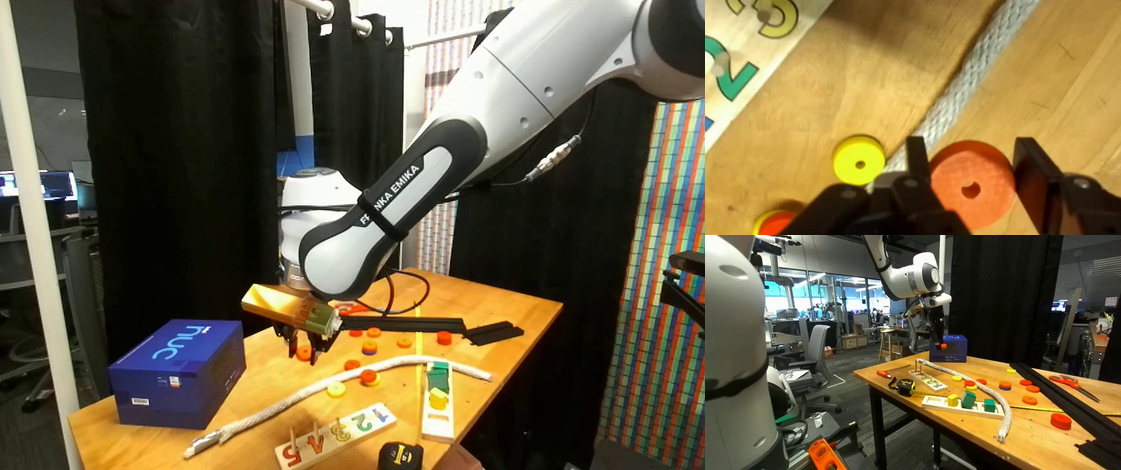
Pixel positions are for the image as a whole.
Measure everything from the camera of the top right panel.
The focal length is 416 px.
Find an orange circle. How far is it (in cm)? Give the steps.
Location: (968, 167)
Endpoints: (942, 148), (1005, 212)
Size in the image = √((1005 − 942)² + (212 − 148)²) = 90 px
Actual size ≈ 3.6 cm
Distance from the camera = focal length × actual size ÷ size in the image = 416 × 3.6 ÷ 90 = 16.6 cm
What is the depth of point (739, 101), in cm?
26.7
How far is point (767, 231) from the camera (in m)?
0.293
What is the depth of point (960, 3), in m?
0.264
